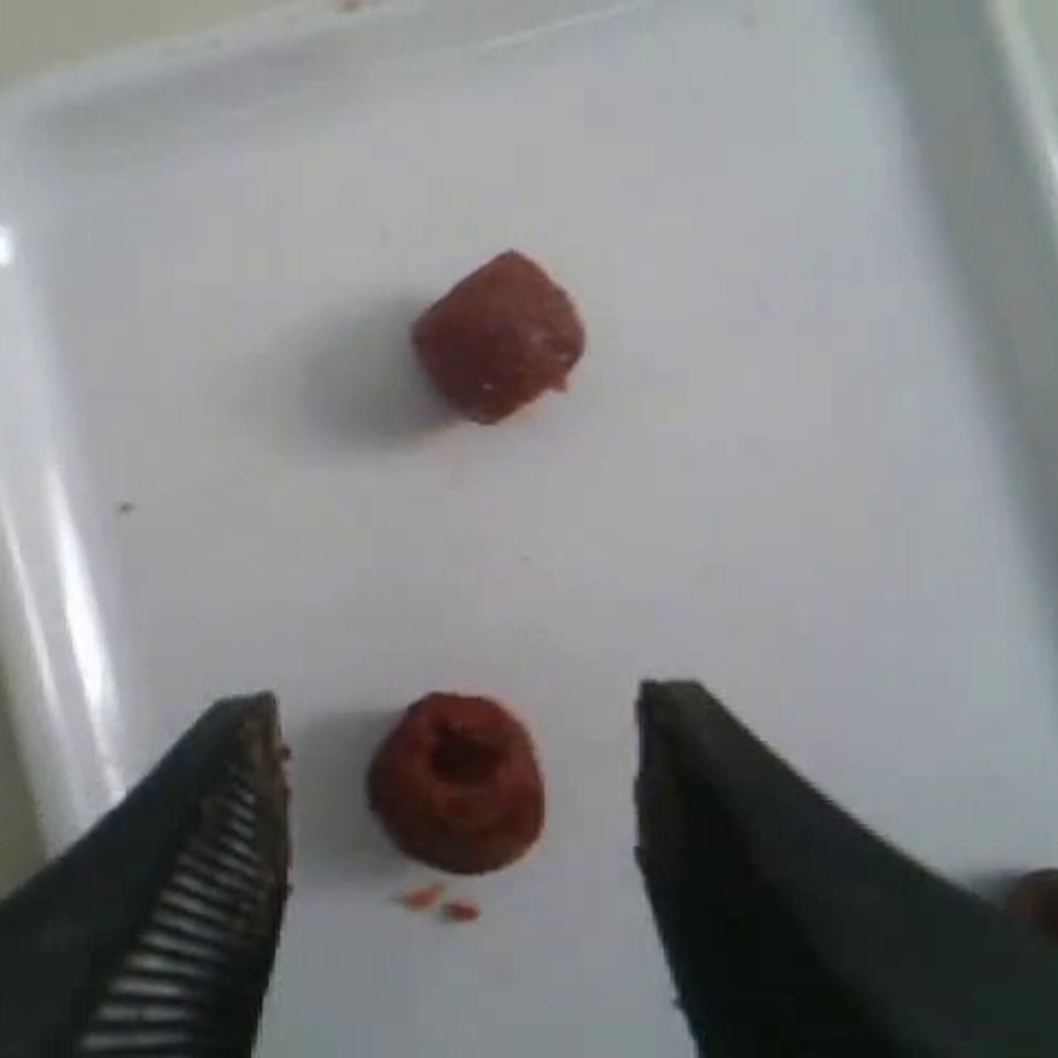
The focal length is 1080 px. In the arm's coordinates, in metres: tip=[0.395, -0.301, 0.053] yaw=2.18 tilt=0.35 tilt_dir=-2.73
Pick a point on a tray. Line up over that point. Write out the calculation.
Tray: at (832, 479)
Where the gripper would land: (419, 655)
Offset right in the image ≈ 0.074 m
Offset up in the image ≈ 0.031 m
Image right, in the arm's axes = (cos(yaw), sin(yaw)) = (cos(2.18), sin(2.18)) = (-0.572, 0.820)
Image up, in the arm's axes = (-sin(yaw), cos(yaw)) = (-0.820, -0.572)
Move = offset right × image right + offset up × image up = 0.074 × (-0.572, 0.820) + 0.031 × (-0.820, -0.572) = (-0.068, 0.043) m
Target = tip + move = (0.395, -0.301) + (-0.068, 0.043) = (0.327, -0.258) m
Length of the move = √((-0.068)² + 0.043²) = 0.080 m
Lined up to begin with (within 0.02 m)? 0.080 ≥ 0.02, so no
